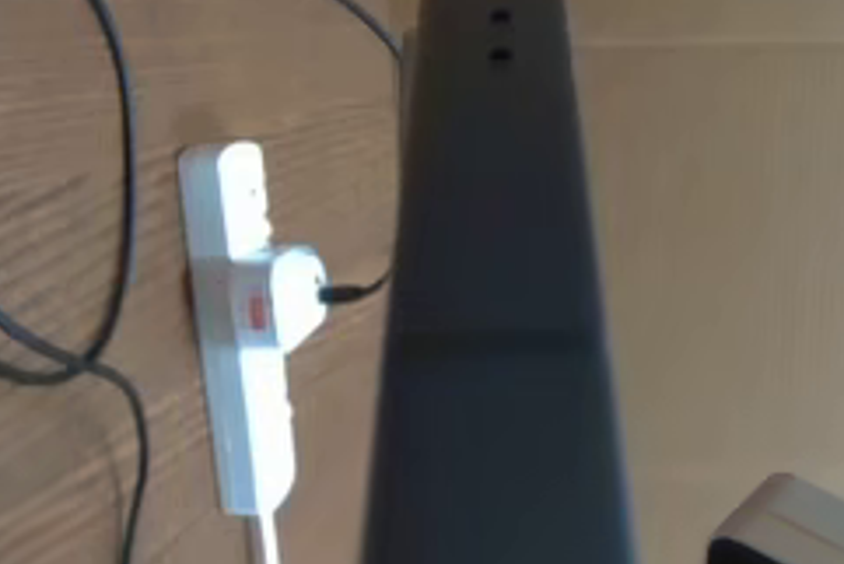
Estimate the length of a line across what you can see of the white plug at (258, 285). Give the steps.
Real size ≈ 20.3 cm
Edges: (241, 141), (283, 496)
Size in pixels = √((283 − 241)² + (496 − 141)²) = 357 px
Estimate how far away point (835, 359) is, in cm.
96.8
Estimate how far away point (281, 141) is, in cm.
71.7
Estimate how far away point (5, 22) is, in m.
0.442
